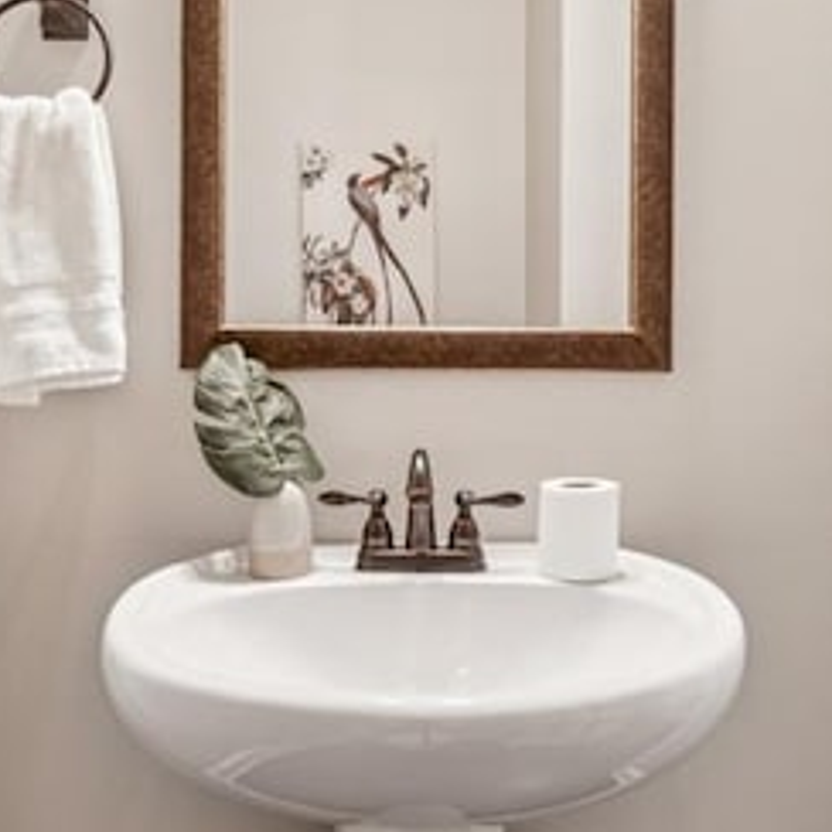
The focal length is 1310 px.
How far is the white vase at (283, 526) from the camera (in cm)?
140.1
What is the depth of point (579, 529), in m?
1.389
